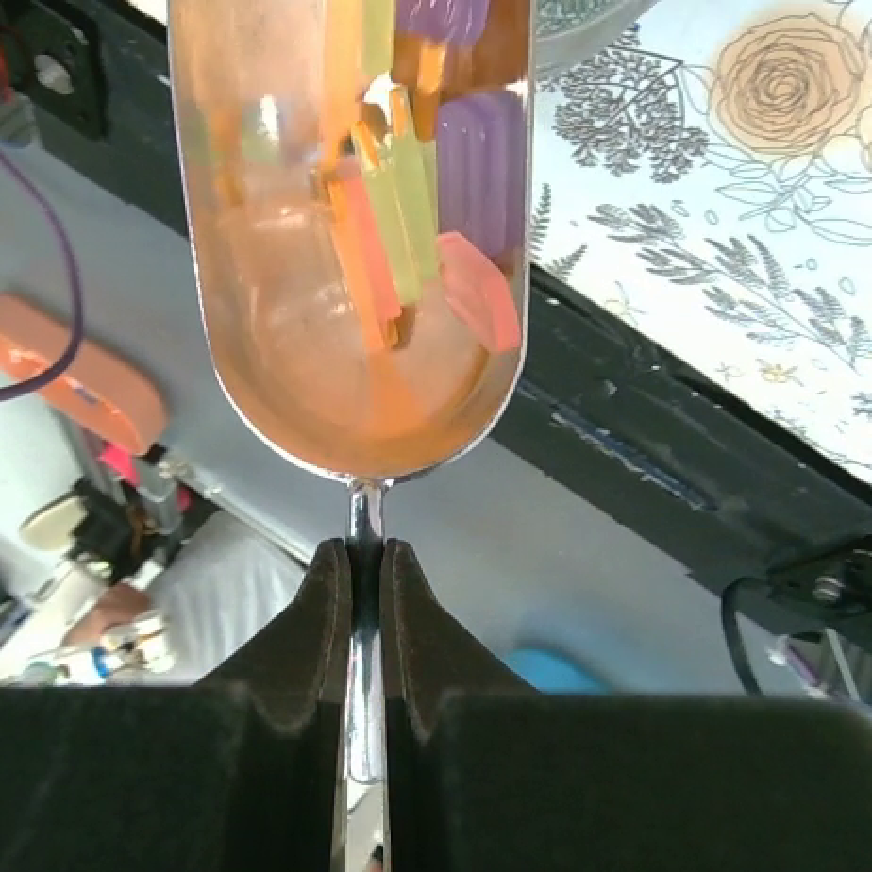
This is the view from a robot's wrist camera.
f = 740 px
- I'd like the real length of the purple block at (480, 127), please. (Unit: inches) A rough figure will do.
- 1 inch
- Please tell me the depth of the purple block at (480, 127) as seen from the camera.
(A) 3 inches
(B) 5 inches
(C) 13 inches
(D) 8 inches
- (B)
